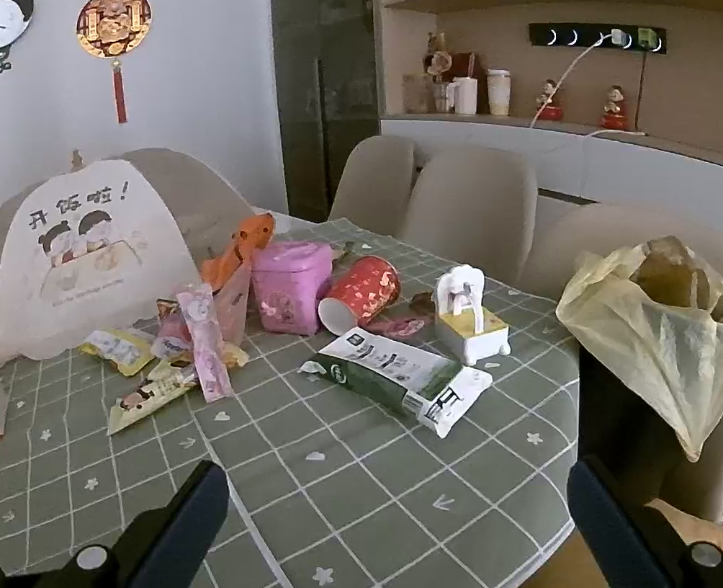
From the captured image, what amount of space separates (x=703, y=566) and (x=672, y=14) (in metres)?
1.489

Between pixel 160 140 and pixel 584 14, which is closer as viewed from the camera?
pixel 584 14

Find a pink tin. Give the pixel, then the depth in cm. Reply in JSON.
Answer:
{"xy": [289, 287], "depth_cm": 47.4}

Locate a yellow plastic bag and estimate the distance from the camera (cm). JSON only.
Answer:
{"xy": [667, 334], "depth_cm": 36.4}

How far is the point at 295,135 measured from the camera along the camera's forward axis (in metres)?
2.182

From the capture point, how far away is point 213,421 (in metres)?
0.376

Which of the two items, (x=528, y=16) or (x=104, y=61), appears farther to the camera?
(x=104, y=61)

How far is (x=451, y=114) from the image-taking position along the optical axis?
1500mm

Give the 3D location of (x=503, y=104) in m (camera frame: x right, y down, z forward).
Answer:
(0.497, -0.700, 1.447)

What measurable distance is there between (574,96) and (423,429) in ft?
4.462

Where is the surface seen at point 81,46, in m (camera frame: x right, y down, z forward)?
(-1.324, -1.200, 1.523)

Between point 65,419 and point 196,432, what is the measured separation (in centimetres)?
17.6

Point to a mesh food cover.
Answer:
(70, 255)

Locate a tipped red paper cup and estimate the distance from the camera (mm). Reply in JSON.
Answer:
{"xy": [361, 298], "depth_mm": 475}

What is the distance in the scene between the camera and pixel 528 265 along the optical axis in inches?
24.95

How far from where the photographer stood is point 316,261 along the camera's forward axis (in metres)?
0.474

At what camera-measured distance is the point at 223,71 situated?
203.3 cm

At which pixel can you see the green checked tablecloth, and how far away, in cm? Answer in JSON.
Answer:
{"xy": [286, 464], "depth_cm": 32.3}

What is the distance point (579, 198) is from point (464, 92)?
613mm

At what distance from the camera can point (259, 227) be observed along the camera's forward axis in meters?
0.499

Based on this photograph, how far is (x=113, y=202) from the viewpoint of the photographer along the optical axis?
0.612 metres

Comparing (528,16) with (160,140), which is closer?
(528,16)
